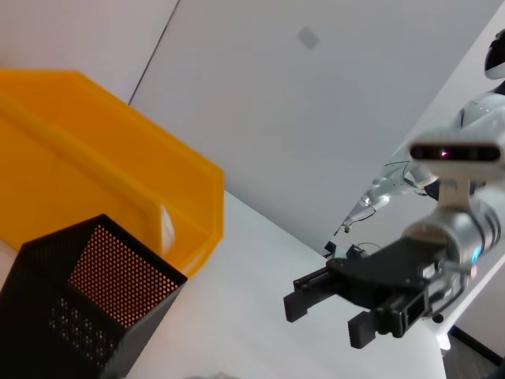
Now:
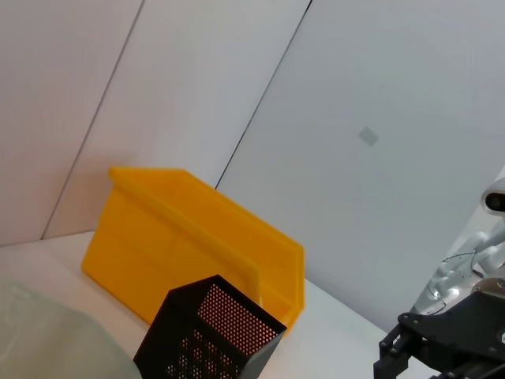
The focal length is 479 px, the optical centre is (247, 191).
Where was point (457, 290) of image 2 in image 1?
[387, 198]
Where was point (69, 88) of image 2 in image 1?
out of view
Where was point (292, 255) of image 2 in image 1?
[210, 179]
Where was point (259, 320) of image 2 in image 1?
[154, 270]
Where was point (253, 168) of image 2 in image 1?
[178, 70]
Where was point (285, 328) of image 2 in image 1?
[185, 278]
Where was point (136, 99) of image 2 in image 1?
out of view
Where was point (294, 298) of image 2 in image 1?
[212, 227]
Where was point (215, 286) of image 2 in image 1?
[100, 227]
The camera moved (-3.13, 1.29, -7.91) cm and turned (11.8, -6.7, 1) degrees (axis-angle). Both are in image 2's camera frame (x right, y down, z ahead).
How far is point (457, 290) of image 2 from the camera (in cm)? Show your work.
Match in image 1: (387, 198)
Lens distortion: small
Corrected for the turn = (387, 198) rotated by (-11.8, 6.7, -1) degrees = (456, 298)
Parallax in y = 298 − 290 = 8 px, too small to triangulate
Estimated depth ≈ 178.7 cm
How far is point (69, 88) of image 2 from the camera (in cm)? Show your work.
Match in image 1: out of view, so can't triangulate
Estimated depth ≈ 44.9 cm
